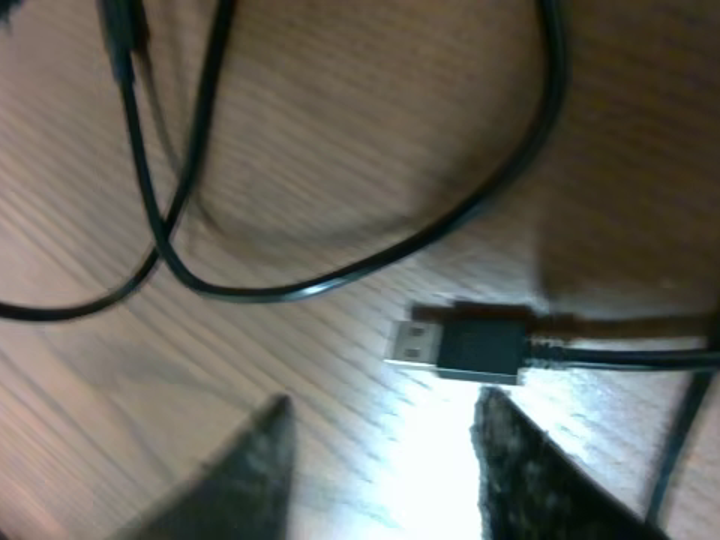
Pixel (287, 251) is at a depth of 14.9 cm.
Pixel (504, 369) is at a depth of 11.3 cm.
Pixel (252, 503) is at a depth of 6.6 cm.
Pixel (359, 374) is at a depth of 14.8 cm.
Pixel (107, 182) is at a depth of 17.9 cm.
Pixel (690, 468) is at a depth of 11.1 cm.
